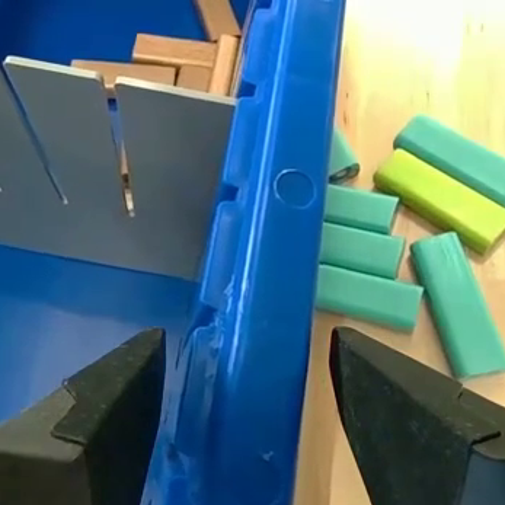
> To reach the tan wooden block at column 159, row 50, does the teal block at column 473, row 344 need to go left or right, judging by the image?
left
> With respect to the picture, does the teal block at column 473, row 344 head down or up to reach the tan wooden block at column 159, row 50?
up
